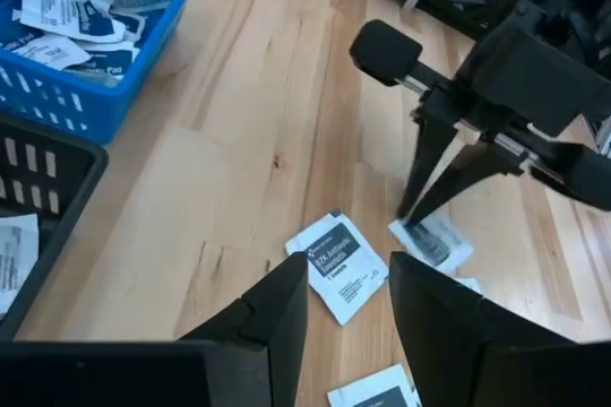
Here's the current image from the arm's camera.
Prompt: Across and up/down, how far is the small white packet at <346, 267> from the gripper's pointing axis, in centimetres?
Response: 0.7 centimetres right; 5.7 centimetres down

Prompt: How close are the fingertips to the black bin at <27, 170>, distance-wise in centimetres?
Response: 13.8 centimetres

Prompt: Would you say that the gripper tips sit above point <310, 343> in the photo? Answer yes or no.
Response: Yes

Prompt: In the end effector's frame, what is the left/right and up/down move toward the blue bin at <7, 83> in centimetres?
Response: 14.7 centimetres left; 5.2 centimetres up

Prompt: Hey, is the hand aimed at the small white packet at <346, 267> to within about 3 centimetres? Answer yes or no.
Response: No

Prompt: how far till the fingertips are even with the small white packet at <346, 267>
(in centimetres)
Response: 10.3 centimetres

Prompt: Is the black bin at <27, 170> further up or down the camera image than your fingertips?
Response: Up

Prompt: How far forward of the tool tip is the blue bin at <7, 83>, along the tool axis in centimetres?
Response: 7.2 centimetres

